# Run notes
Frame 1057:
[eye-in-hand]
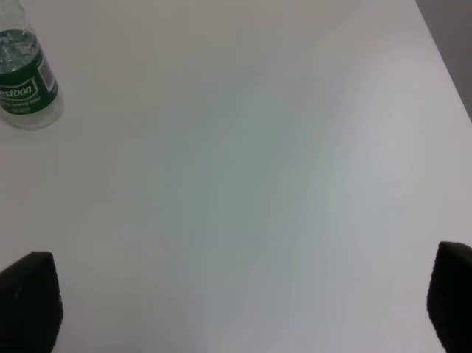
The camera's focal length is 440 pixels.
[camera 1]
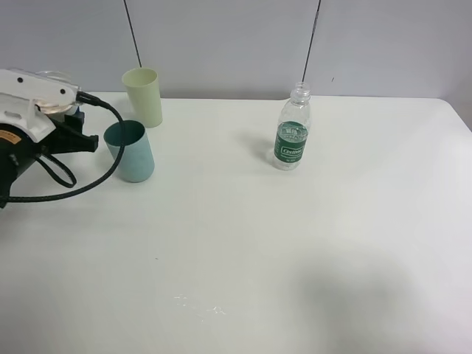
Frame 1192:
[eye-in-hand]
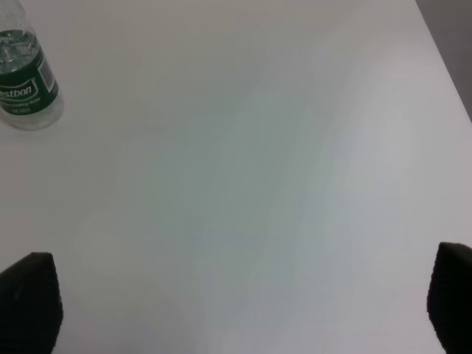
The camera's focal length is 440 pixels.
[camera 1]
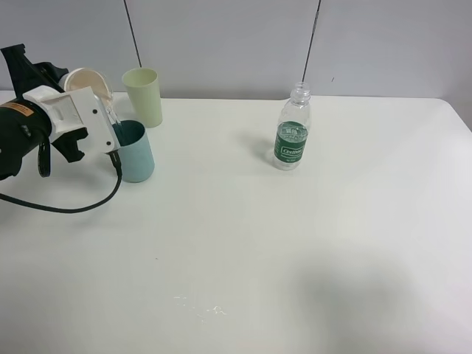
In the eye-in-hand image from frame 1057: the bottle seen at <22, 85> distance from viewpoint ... 13.6in
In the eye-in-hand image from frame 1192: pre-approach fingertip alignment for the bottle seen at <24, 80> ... Left by 6.5in, up by 0.5in
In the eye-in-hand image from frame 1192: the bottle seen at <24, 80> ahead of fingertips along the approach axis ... 9.7in
